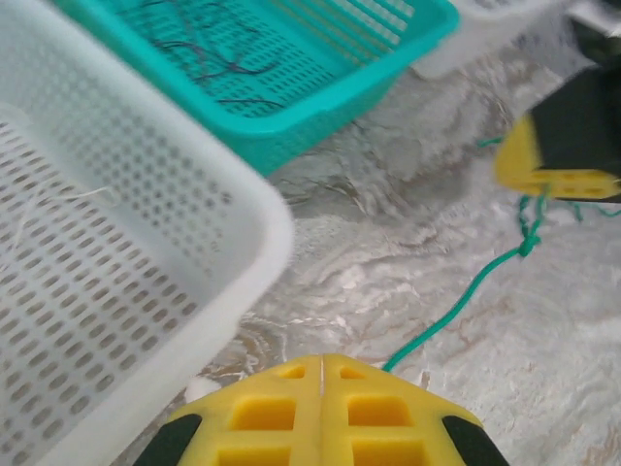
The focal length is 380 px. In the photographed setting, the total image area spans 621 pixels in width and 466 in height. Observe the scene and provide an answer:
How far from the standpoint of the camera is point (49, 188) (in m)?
0.28

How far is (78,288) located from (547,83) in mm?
576

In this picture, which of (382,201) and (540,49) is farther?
(540,49)

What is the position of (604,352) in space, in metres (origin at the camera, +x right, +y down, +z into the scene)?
(0.231, 0.095, 0.301)

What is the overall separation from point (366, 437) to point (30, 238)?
28.4cm

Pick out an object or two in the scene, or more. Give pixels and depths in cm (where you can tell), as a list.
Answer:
- small knot (529, 240)
- marbled table (408, 243): 32.2 cm
- green wire (459, 303)

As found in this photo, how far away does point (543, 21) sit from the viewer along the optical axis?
553 millimetres

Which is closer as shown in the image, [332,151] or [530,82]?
[332,151]

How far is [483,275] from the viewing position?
0.32m

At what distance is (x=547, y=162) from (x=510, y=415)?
0.18m

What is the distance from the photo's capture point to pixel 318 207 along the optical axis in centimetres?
32.4

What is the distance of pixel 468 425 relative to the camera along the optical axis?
0.199 ft

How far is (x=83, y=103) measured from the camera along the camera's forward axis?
0.796ft

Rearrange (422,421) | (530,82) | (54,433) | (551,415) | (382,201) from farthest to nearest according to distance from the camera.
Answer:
(530,82) > (382,201) > (551,415) > (54,433) > (422,421)

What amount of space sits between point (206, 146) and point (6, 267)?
0.17 meters

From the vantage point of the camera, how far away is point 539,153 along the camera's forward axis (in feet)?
0.65

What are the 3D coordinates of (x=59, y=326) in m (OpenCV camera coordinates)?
(-0.158, 0.057, 0.233)

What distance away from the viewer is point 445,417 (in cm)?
6.3
